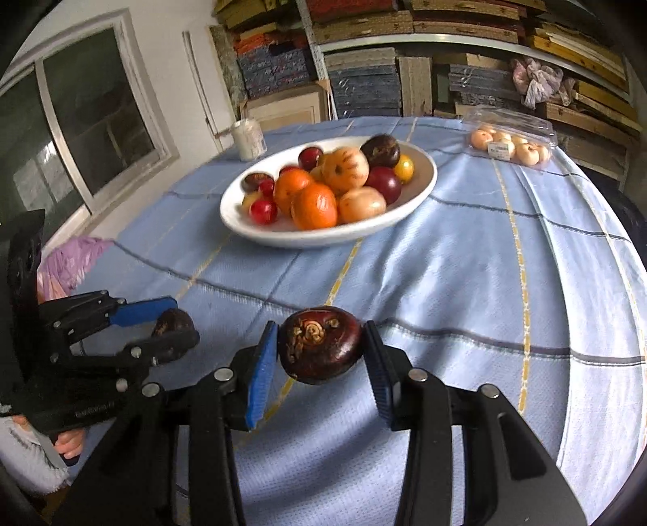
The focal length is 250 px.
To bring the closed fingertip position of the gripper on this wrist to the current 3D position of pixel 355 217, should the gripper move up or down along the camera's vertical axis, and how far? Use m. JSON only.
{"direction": "up", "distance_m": 0.078}

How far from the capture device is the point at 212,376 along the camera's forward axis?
0.246ft

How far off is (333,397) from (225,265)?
177 mm

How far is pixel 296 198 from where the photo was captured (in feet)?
0.677

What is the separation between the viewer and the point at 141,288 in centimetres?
26.1

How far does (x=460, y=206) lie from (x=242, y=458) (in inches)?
11.69

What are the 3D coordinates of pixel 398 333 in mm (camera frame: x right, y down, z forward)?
(51, 44, 153)

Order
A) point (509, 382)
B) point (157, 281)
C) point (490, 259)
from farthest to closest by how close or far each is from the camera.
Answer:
point (157, 281), point (490, 259), point (509, 382)

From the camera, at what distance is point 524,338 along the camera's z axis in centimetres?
12.2

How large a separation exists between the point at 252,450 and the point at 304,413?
0.135 feet

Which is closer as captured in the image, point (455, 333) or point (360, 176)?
point (455, 333)

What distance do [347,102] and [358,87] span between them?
0.120 meters

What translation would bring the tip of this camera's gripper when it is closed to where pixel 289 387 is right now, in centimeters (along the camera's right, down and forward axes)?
(-2.0, 4.1, 1.6)

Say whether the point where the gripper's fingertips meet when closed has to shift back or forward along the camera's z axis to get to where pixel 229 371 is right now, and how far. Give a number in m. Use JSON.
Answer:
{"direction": "back", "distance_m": 0.050}

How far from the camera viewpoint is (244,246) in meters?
0.265

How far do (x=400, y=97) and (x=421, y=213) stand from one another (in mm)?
1217

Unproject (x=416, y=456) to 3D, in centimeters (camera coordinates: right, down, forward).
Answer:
(2.4, 4.6, 4.4)

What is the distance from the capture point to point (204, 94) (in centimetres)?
117.1

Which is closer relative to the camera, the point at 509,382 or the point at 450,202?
the point at 509,382

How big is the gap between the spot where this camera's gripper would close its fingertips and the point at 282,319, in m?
0.064

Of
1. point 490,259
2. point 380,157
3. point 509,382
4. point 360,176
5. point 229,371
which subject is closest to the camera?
point 229,371

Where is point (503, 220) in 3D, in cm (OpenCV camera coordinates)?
(19.2, -4.8, 20.5)

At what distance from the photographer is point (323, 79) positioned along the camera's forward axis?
1.095m

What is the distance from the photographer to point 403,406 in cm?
6.8

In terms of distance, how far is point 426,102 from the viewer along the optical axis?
101.1 centimetres

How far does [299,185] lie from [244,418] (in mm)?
210

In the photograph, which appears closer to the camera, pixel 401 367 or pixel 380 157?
pixel 401 367
